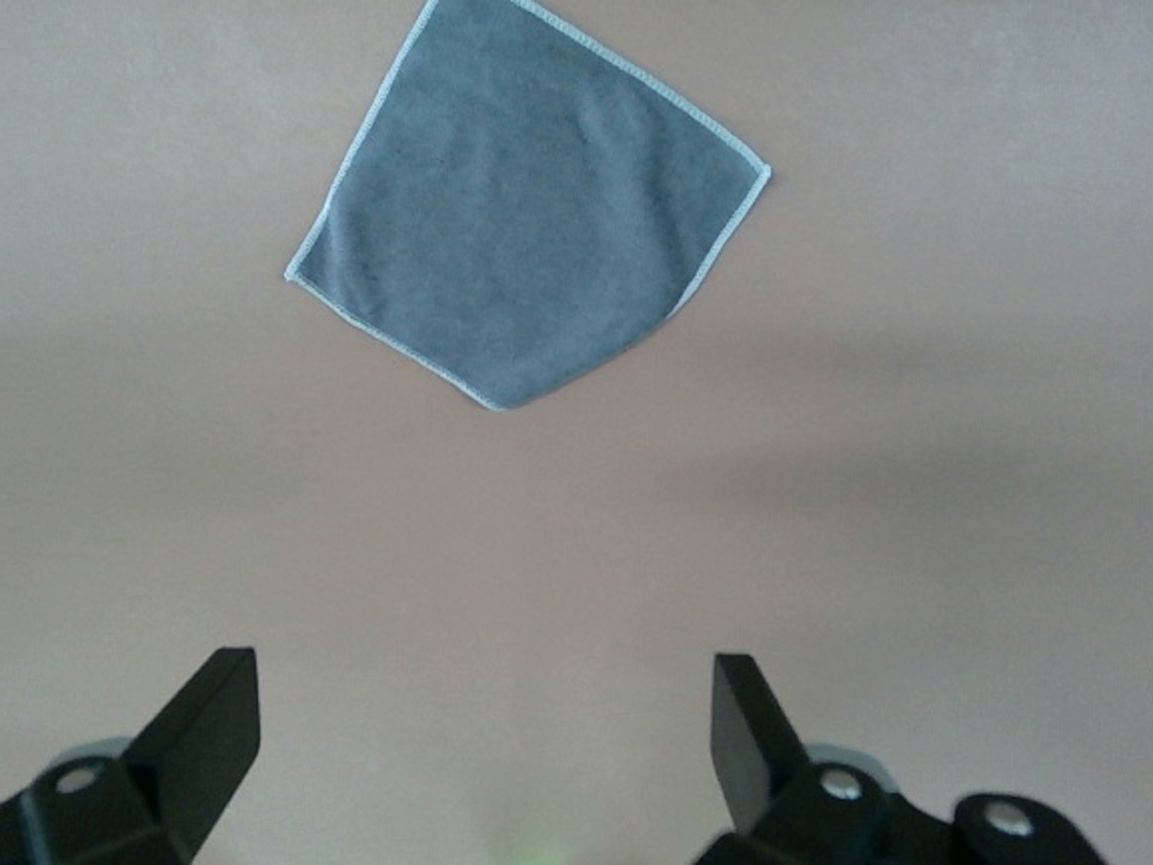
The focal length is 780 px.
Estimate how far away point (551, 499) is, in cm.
55.8
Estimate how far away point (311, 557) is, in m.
0.579
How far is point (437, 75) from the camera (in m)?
0.491
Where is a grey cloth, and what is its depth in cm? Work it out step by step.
Location: (531, 203)
Endpoints: (425, 365), (617, 56)
Size in the image = √((617 - 425)² + (365 - 56)²) = 364 px
Actual size ≈ 23.8 cm
Distance = focal length × actual size / size in the image = 780 × 23.8 / 364 = 51.0 cm
